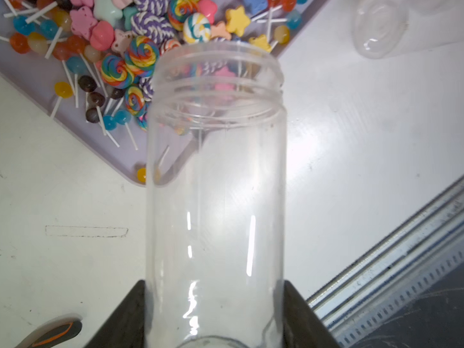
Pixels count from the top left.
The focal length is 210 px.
How far should the end effector advance along its axis to be level with the lilac tray at (33, 73), in centimeters?

About 15.5 centimeters

Alignment to the lilac tray at (33, 73), two components please: lateral and vertical. (in centimeters)

Left: 17.0 centimeters and up: 7.4 centimeters

